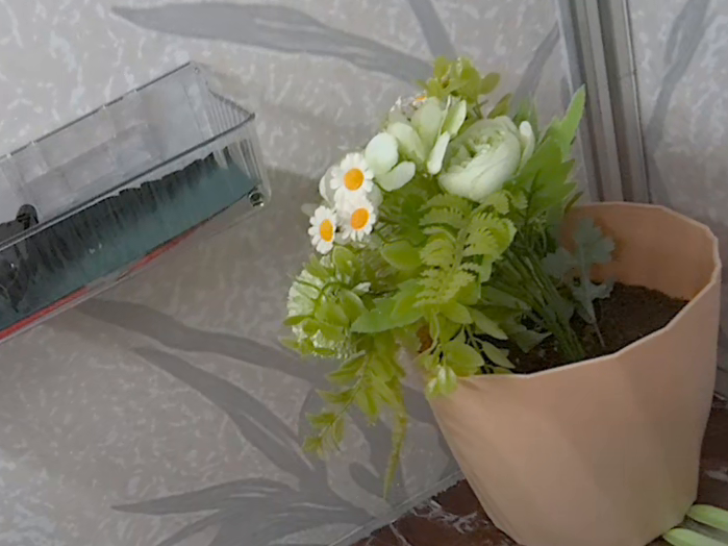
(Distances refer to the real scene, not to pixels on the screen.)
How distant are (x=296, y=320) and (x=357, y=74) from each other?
23.0 cm

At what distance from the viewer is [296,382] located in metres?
0.622

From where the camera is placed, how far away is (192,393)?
1.909 feet

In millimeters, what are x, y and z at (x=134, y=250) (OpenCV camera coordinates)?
(-144, -13, 424)

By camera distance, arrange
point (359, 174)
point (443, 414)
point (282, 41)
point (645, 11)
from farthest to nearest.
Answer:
point (645, 11) → point (282, 41) → point (443, 414) → point (359, 174)

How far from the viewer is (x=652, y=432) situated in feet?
1.577

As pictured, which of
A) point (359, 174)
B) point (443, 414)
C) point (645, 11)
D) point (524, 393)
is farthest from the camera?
point (645, 11)

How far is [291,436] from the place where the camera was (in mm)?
634

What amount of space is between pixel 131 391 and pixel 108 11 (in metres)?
0.268

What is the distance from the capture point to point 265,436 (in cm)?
62.3

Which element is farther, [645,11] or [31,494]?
[645,11]

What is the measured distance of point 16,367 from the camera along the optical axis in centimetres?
50.9

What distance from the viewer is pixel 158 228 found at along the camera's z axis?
1.411ft

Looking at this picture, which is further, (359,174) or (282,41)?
(282,41)

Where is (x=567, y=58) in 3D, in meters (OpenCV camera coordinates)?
(0.151, -0.154, 0.651)

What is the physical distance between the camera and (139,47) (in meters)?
0.498

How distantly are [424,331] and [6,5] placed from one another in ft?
1.105

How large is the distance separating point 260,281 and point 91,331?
0.145 m

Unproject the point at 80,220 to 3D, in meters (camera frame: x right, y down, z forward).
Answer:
(-0.176, -0.031, 0.415)

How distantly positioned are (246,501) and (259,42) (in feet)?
1.206

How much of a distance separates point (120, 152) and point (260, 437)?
0.865 ft

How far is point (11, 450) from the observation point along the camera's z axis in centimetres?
52.2

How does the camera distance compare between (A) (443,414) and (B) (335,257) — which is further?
(A) (443,414)
